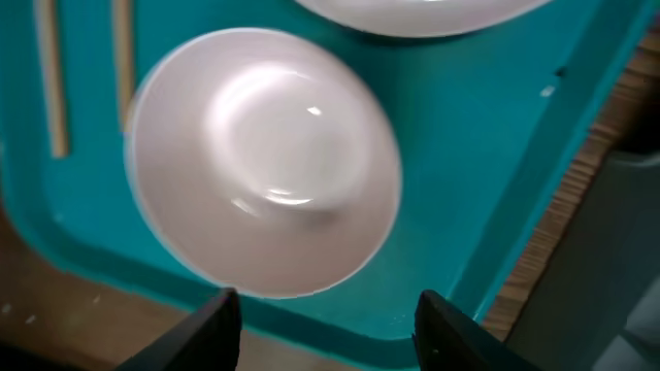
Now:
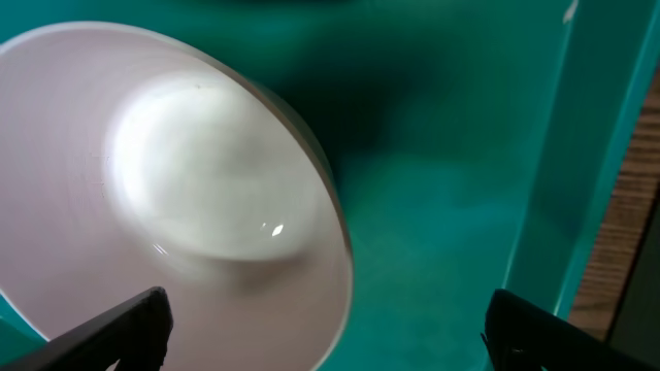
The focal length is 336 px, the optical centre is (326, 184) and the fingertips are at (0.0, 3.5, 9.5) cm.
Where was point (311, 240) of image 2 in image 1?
[341, 207]
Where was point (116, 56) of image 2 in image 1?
[257, 48]
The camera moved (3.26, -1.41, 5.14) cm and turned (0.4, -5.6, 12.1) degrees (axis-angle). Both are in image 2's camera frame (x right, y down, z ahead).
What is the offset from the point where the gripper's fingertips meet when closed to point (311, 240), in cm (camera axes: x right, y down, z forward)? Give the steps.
Same point in image 1: (341, 207)
Lens distortion: small
Without the rotation = (341, 207) rotated by (-0.4, 5.6, -12.1) degrees = (379, 202)
Shift in x = 379 − 311 = 68 px
Pixels from centre = 379 − 326 = 53 px
Depth = (focal length × move right − pixels from centre × move ahead) ÷ shift = (336 × 3.26 − 53 × 5.14) ÷ 68 = (1095.36 − 272.42) ÷ 68 = 822.94 ÷ 68 = 12.1 cm
Right of the camera = (x − centre x) × depth ÷ focal length = (311 − 326) × 12.1 ÷ 336 = -0.5 cm
Down from the camera = (y − centre y) × depth ÷ focal length = (240 − 184) × 12.1 ÷ 336 = 2.0 cm
Offset = (right, down, depth) − fingertips = (-0.5, 2.0, 12.1) − (0.0, 3.5, 9.5) = (-0.5, -1.5, 2.6) cm
Is that point where the fingertips would close? no
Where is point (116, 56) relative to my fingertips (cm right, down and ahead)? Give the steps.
Same point in image 1: (257, 48)
Lens distortion: small
Without the rotation = (257, 48) rotated by (-0.4, 5.6, -12.1) degrees = (265, 67)
Shift in x = 265 − 116 = 149 px
Pixels from centre = 265 − 326 = -61 px
Depth = (focal length × move right − pixels from centre × move ahead) ÷ shift = (336 × 3.26 − (-61) × 5.14) ÷ 149 = (1095.36 − (-313.54)) ÷ 149 = 1408.9 ÷ 149 = 9.5 cm
Right of the camera = (x − centre x) × depth ÷ focal length = (116 − 326) × 9.5 ÷ 336 = -5.9 cm
Down from the camera = (y − centre y) × depth ÷ focal length = (56 − 184) × 9.5 ÷ 336 = -3.6 cm
Offset = (right, down, depth) − fingertips = (-5.9, -3.6, 9.5) − (0.0, 3.5, 9.5) = (-5.9, -7.1, 0.0) cm
Is that point where the fingertips would close? no
